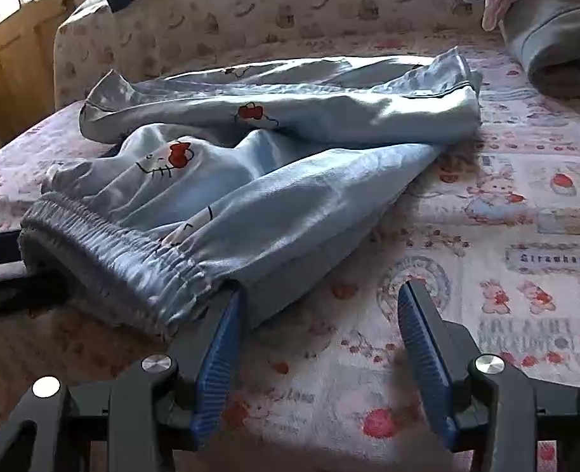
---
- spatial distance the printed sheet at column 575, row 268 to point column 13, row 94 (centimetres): 153.1
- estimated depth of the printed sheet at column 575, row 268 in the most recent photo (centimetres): 12.6
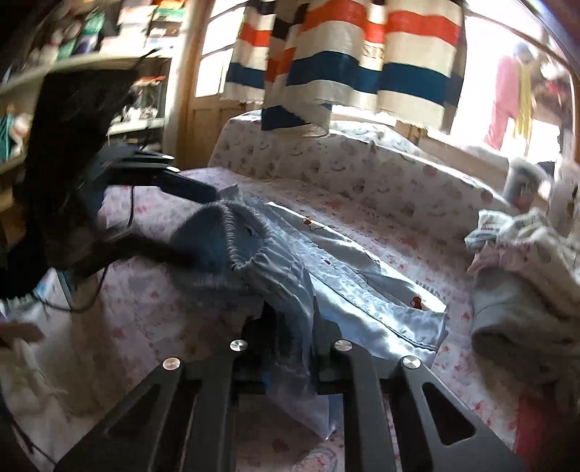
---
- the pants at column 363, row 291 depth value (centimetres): 20.8
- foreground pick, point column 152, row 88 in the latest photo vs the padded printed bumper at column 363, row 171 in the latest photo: padded printed bumper at column 363, row 171 in the latest photo
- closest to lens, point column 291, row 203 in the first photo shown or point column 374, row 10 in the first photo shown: point column 291, row 203 in the first photo shown
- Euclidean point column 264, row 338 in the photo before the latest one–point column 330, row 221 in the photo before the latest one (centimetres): 5.0
